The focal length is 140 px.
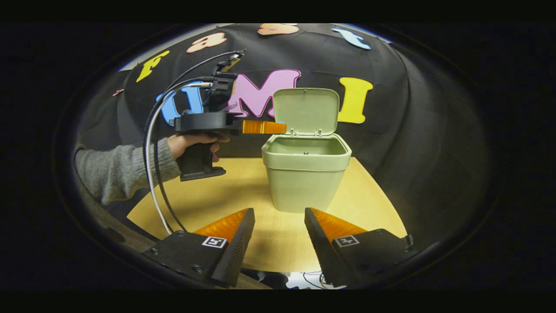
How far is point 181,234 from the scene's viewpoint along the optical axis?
6.7cm

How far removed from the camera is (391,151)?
64.9 cm

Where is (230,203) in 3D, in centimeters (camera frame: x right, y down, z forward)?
(-19.2, 19.3, 49.3)

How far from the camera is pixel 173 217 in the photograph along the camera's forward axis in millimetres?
379

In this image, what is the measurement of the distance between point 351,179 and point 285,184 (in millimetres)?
413

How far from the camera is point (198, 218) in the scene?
0.40m

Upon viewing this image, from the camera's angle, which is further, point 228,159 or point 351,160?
point 228,159

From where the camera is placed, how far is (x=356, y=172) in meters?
0.63

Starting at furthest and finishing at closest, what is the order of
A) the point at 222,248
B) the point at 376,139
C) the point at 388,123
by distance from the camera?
the point at 376,139 > the point at 388,123 > the point at 222,248

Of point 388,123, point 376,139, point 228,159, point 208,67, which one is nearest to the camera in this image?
point 208,67

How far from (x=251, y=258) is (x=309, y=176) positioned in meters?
0.30

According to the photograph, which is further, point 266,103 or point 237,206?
point 266,103

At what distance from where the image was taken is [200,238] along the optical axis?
6.8 centimetres

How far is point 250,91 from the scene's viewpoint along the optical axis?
1.699 feet

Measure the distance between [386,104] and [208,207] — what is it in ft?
3.32

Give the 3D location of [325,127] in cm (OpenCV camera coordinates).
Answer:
(15.5, -12.3, 41.8)

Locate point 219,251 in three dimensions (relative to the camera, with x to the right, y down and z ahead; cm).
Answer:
(-3.6, 6.3, 6.0)

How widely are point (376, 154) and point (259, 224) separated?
83.5cm

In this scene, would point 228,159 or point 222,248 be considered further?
point 228,159

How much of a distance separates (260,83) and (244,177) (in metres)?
0.51

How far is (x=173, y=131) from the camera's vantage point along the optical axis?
0.63 m

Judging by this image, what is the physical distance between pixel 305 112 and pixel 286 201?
314mm

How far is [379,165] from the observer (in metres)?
0.78
